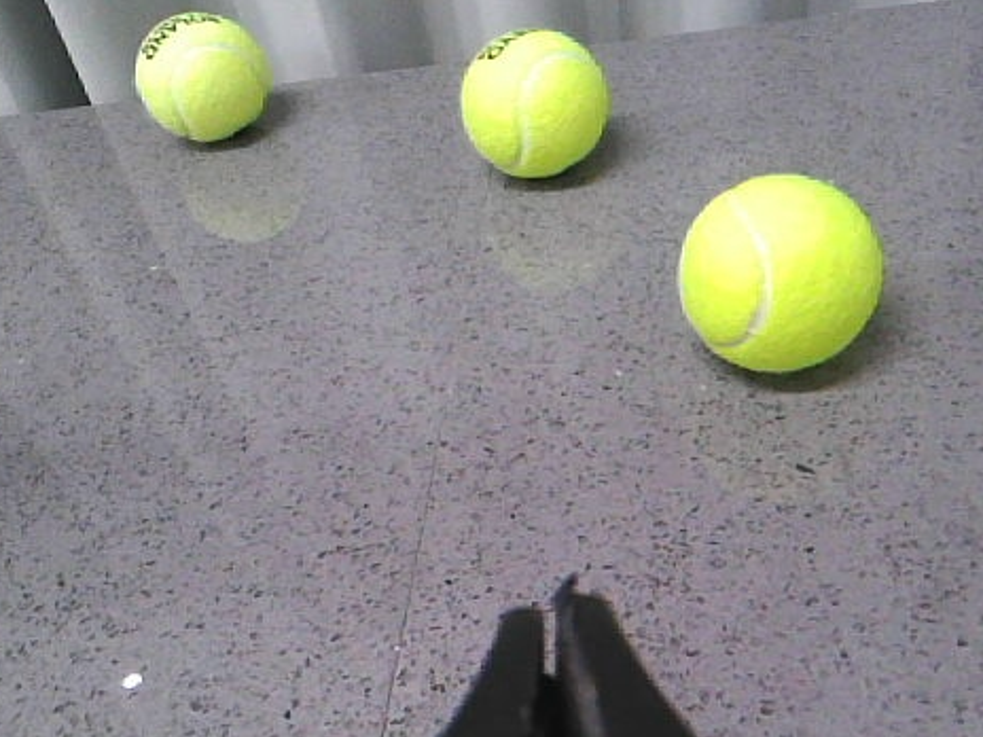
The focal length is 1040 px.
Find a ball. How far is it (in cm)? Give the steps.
Pixel: (782, 255)
Edge pixels: (678, 273), (882, 273)
Size in pixels = 882 - 678 = 204 px
Actual size ≈ 6.6 cm
Depth = focal length × actual size / size in pixels = 1040 × 6.6 / 204 = 33.6 cm
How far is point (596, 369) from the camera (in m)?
0.384
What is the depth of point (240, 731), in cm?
28.7
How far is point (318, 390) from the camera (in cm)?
39.8
